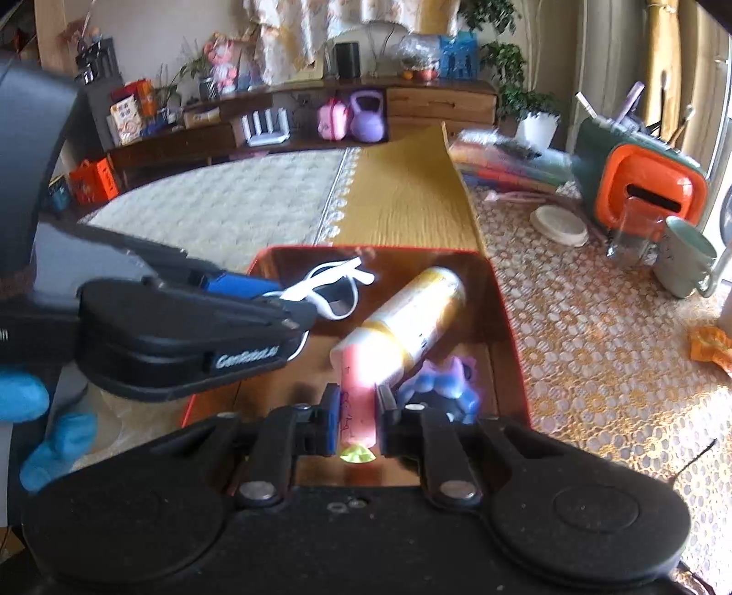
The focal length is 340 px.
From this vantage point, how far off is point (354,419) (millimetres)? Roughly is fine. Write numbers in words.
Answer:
One hundred twenty-four millimetres.
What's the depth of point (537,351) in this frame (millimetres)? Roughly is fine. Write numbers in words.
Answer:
Two hundred fifty-five millimetres.
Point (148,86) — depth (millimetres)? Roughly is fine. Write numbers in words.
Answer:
One thousand six hundred forty-one millimetres.
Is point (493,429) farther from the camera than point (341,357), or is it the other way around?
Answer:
Point (341,357).
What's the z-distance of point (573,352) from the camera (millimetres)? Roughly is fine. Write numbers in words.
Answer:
Two hundred fifty millimetres.
